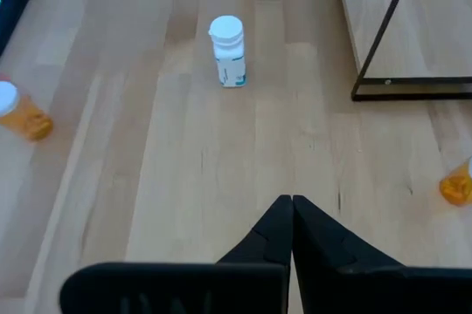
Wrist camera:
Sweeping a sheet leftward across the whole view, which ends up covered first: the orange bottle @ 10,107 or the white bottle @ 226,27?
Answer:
The white bottle
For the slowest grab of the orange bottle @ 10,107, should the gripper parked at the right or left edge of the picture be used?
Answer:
Right
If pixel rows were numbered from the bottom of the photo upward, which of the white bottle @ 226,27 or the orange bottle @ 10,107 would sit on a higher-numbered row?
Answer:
The white bottle
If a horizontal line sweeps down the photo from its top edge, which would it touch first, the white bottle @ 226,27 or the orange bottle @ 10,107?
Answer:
The white bottle
